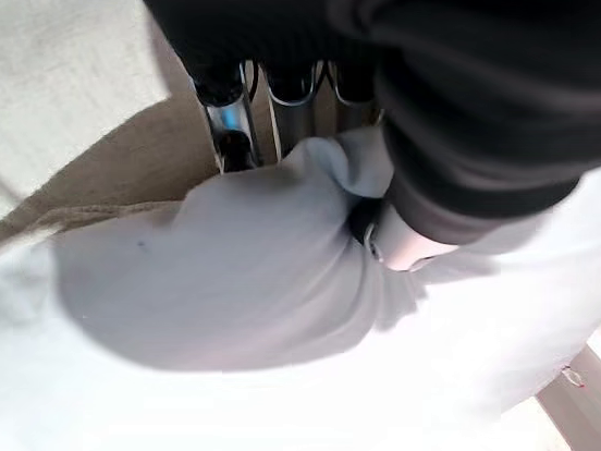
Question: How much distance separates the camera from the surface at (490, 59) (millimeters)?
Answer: 117

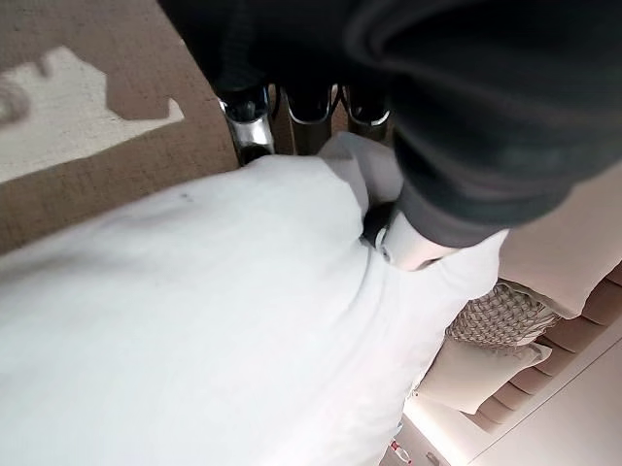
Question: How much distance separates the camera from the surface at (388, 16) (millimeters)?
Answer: 129

